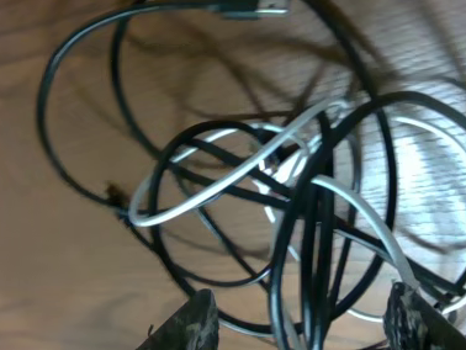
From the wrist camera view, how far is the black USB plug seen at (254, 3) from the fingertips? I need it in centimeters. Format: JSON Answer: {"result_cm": 14.6}
